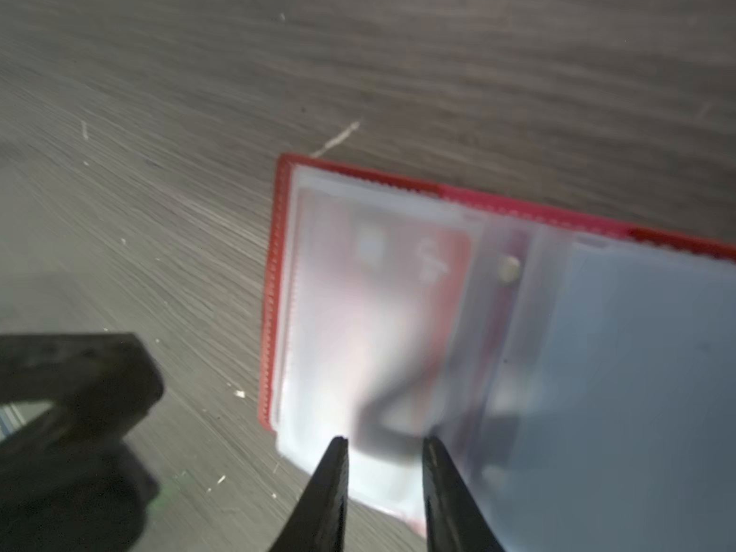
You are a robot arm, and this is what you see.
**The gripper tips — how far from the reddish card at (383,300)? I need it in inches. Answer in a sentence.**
The straight-line distance between the gripper tips and the reddish card at (383,300) is 1.6 in.

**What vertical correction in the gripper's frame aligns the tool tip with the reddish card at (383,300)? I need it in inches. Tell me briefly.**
Move 1.4 in up.

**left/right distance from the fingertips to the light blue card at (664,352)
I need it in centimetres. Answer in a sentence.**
The left/right displacement of the light blue card at (664,352) relative to the tool tip is 6.0 cm to the right.

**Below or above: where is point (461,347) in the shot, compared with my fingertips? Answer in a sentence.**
Point (461,347) appears above the fingertips in the shot.

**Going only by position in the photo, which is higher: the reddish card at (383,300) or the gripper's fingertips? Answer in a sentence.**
In the photo, the reddish card at (383,300) appears higher than the gripper's fingertips.

